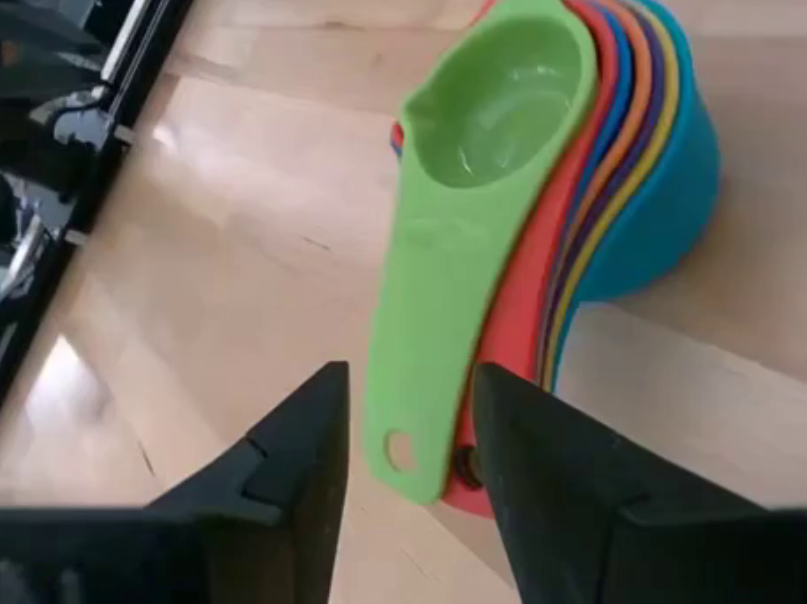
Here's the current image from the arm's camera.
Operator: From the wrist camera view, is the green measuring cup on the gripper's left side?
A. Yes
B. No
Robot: B
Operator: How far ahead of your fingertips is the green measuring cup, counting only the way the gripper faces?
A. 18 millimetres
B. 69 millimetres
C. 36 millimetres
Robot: B
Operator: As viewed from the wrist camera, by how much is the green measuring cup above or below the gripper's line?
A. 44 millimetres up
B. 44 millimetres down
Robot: A
